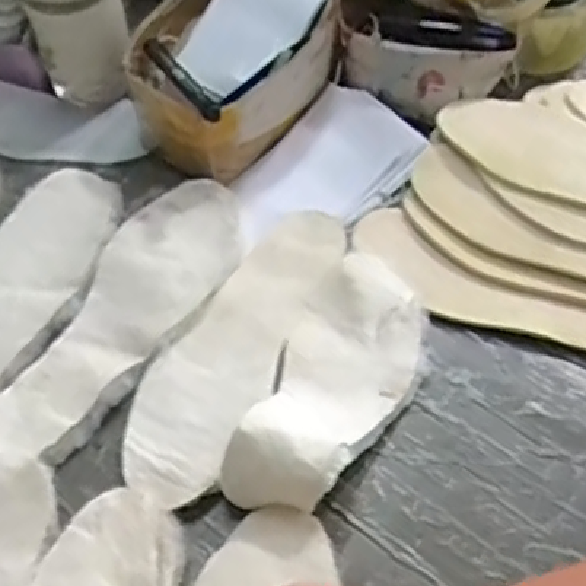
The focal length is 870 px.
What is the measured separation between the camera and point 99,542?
561mm

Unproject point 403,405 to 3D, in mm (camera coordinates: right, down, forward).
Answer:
(79, 81, 617)

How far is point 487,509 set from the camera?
1.902ft

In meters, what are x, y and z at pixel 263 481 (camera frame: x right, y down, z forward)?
(-0.020, 0.123, 0.560)

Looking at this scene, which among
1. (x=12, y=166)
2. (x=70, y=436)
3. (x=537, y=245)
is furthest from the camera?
(x=12, y=166)

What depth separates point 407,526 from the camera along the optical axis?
0.575m

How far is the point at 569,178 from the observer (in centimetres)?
68.7

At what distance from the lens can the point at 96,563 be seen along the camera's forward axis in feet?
1.816

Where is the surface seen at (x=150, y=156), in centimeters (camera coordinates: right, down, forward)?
(-12.6, -12.0, 77.9)

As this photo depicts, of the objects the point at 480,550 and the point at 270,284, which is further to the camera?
the point at 270,284

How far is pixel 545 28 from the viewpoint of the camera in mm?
782

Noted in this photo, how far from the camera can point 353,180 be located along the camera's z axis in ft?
2.479

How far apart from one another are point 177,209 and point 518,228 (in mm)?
273

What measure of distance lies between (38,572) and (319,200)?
1.258 feet

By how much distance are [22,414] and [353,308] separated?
255 millimetres

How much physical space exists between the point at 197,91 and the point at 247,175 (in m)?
0.111

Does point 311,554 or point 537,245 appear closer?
point 311,554

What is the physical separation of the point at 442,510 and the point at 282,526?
0.361ft

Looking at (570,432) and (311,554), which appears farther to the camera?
(570,432)

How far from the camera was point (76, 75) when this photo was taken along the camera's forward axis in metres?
0.788

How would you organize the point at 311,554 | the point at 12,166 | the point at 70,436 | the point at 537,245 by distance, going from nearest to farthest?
the point at 311,554
the point at 70,436
the point at 537,245
the point at 12,166

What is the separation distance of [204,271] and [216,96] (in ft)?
0.488

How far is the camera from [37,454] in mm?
596
